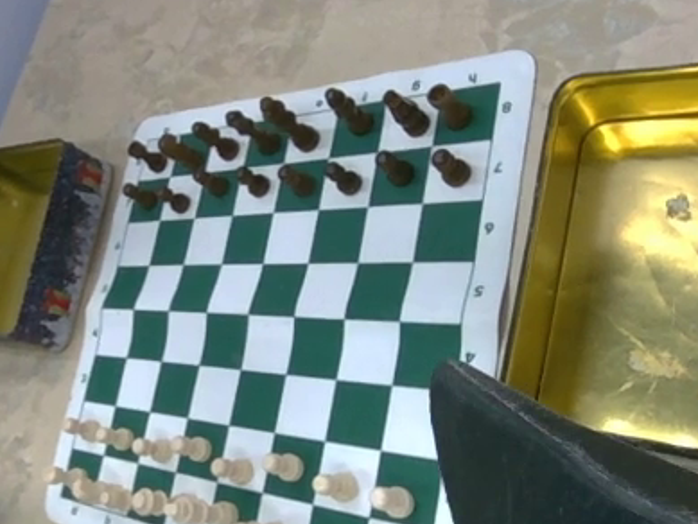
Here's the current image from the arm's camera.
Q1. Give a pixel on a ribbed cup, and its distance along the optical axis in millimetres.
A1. I don't see a ribbed cup.

Q2. Would you say pixel <248, 356> or pixel <637, 374> is farther from the camera?
A2. pixel <248, 356>

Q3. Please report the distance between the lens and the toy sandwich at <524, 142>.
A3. I can't answer that: there isn't a toy sandwich in the photo.

Q4. Which one is closer up, pixel <643, 359> or pixel <465, 51>?
A4. I'd say pixel <643, 359>.

Q5. Give me the depth of the board at <295, 340>.
A5. It's roughly 494 millimeters from the lens.

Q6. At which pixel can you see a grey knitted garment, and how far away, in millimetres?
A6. No grey knitted garment in view, so I can't say.

